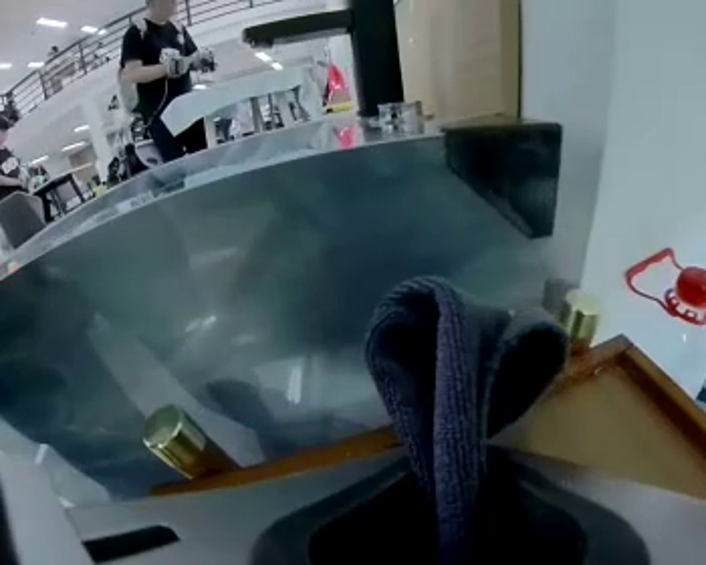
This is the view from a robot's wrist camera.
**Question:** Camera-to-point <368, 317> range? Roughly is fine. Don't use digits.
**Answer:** sixteen centimetres

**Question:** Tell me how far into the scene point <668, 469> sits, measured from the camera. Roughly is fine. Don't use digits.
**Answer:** eight centimetres

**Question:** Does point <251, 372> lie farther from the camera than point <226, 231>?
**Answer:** yes

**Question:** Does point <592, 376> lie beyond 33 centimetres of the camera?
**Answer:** no

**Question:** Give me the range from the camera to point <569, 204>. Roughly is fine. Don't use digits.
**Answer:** sixteen centimetres

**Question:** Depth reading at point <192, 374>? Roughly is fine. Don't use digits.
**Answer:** seventeen centimetres

